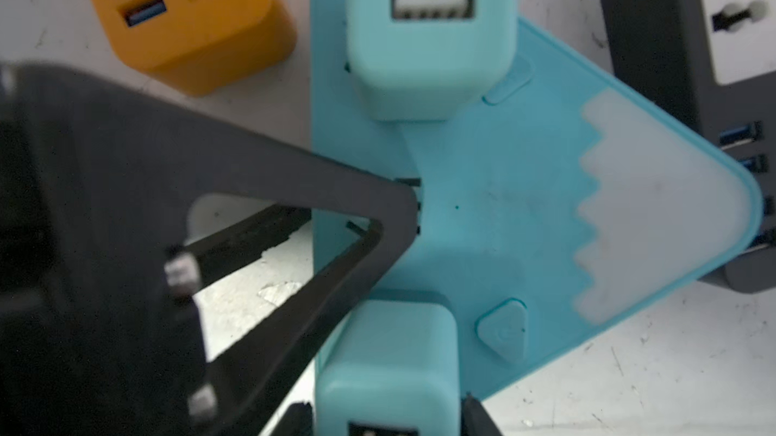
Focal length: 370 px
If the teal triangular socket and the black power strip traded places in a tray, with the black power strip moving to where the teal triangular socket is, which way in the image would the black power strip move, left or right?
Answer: Left.
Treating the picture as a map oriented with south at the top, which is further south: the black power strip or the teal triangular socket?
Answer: The black power strip.
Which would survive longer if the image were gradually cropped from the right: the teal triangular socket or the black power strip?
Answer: The teal triangular socket.
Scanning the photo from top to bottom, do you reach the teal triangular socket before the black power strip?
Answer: No.
